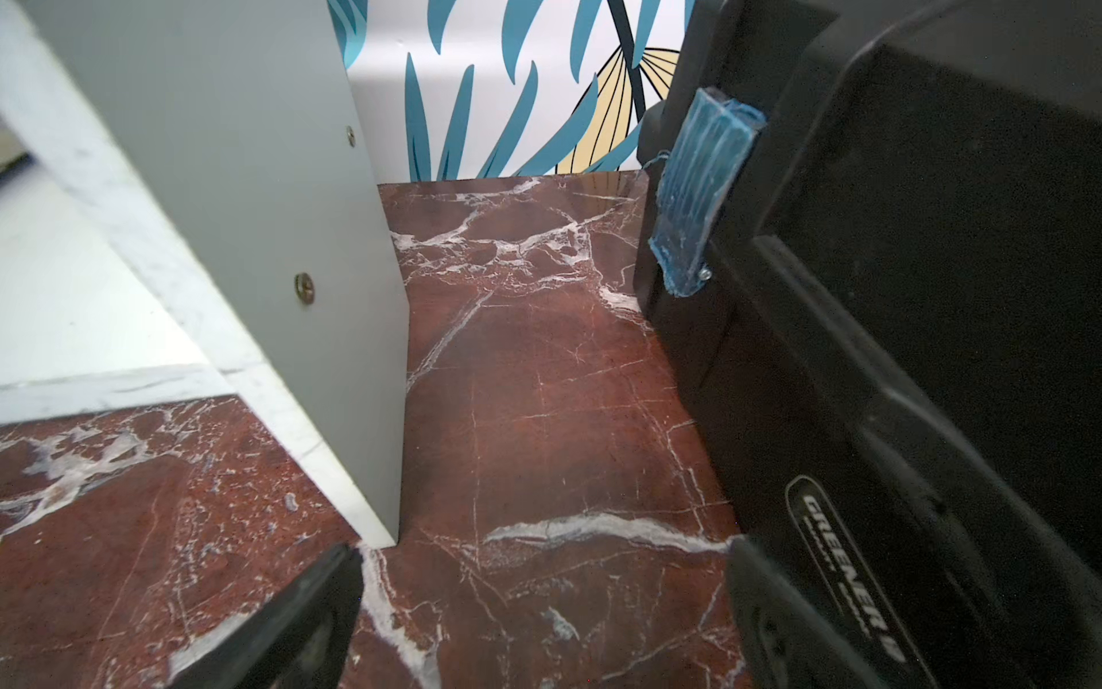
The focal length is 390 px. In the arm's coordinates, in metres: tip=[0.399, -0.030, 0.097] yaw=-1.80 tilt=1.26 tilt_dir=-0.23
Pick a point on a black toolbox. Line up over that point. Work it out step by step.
Black toolbox: pixel (881, 345)
Spot straight below the gripper: (539, 638)
Gap right in the image ≈ 0.086 m
Gap up in the image ≈ 0.039 m
Image right, in the arm's axes = (cos(yaw), sin(yaw)) = (cos(-1.80), sin(-1.80)) = (-0.227, -0.974)
Image up, in the arm's axes = (-sin(yaw), cos(yaw)) = (0.974, -0.227)
Move = gap right * image right + gap up * image up = 0.086 * (-0.227, -0.974) + 0.039 * (0.974, -0.227) = (0.018, -0.093) m
New position = tip + move = (0.399, -0.030) + (0.018, -0.093) = (0.417, -0.123) m
Distance to move = sqrt(0.018^2 + (-0.093)^2) = 0.095 m
Already lined up (within 0.02 m)? 0.095 >= 0.02, so no
